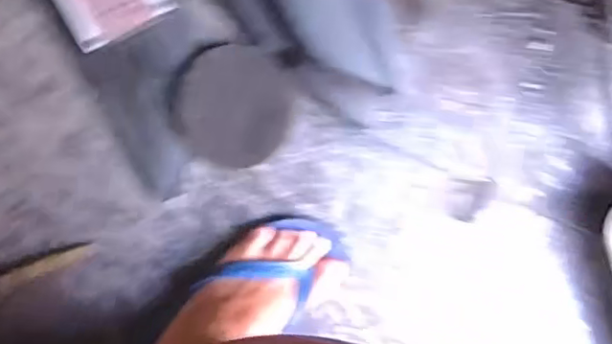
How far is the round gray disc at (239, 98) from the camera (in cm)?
63.6
